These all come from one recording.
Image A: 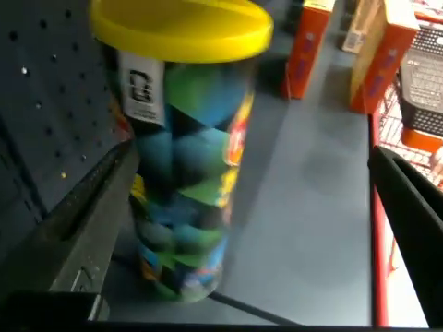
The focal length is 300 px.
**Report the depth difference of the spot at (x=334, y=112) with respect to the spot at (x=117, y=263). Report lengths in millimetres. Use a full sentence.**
Behind the spot at (x=117, y=263), at a greater camera distance, sits the spot at (x=334, y=112), by 220 millimeters.

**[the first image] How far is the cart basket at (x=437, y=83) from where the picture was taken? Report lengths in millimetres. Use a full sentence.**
The distance from the camera to the cart basket at (x=437, y=83) is 735 millimeters.

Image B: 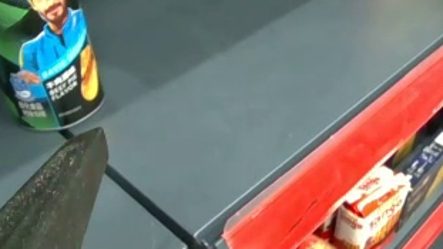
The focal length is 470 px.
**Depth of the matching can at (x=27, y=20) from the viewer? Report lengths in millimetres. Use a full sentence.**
The camera is separated from the matching can at (x=27, y=20) by 283 millimeters.

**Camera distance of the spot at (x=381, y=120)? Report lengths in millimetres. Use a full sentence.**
The image puts the spot at (x=381, y=120) at a depth of 339 millimeters.

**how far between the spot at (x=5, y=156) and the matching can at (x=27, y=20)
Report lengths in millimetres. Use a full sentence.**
Taking depth into account, the spot at (x=5, y=156) and the matching can at (x=27, y=20) are 92 millimeters apart.

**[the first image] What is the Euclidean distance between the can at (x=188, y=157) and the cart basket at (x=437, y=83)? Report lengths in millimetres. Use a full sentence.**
The distance from the can at (x=188, y=157) to the cart basket at (x=437, y=83) is 821 millimeters.

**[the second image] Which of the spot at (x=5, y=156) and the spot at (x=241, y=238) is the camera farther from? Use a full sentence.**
In terms of distance to the camera, between the spot at (x=5, y=156) and the spot at (x=241, y=238) the larger belongs to the spot at (x=5, y=156).

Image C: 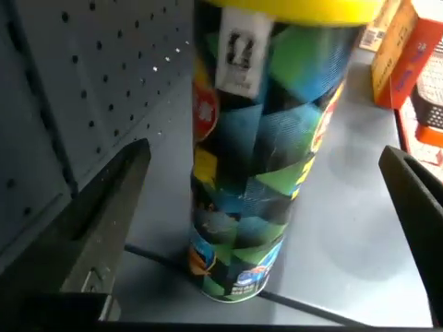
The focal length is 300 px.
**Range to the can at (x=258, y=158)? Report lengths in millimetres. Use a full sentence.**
The can at (x=258, y=158) is at a depth of 139 millimeters.

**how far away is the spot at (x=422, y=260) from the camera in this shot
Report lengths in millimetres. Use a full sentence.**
Seen from the camera, the spot at (x=422, y=260) lies at a depth of 93 millimeters.

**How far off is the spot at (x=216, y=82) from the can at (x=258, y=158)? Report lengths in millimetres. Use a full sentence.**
A straight line from the can at (x=258, y=158) to the spot at (x=216, y=82) would be 39 millimeters long.

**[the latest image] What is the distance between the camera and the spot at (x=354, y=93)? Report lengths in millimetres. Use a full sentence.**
The distance between the lens and the spot at (x=354, y=93) is 505 millimeters.

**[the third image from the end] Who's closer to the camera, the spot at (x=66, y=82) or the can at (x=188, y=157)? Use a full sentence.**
Of the spot at (x=66, y=82) and the can at (x=188, y=157), the camera is closer to the can at (x=188, y=157).

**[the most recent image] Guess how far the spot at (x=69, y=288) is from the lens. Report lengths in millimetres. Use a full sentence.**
The camera sees the spot at (x=69, y=288) at a depth of 70 millimeters.

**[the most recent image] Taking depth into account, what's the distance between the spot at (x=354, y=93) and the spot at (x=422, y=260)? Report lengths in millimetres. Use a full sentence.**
The Euclidean distance from the spot at (x=354, y=93) to the spot at (x=422, y=260) measures 466 millimeters.

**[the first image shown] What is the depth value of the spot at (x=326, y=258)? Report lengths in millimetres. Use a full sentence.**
Judging by eye, the spot at (x=326, y=258) is 285 millimeters from the camera.

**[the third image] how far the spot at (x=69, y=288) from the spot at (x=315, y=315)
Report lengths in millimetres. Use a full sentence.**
The distance from the spot at (x=69, y=288) to the spot at (x=315, y=315) is 206 millimeters.

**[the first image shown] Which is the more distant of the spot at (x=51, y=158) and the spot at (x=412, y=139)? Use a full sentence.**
Depth comparison of the spot at (x=51, y=158) and the spot at (x=412, y=139): the farther is the spot at (x=412, y=139).

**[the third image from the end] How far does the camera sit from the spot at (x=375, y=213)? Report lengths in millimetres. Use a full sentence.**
Along the camera's viewing axis, the spot at (x=375, y=213) is 333 millimeters out.

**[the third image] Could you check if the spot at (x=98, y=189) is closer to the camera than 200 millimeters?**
Yep.

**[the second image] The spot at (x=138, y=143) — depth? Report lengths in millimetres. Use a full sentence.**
The distance from the camera to the spot at (x=138, y=143) is 321 millimeters.

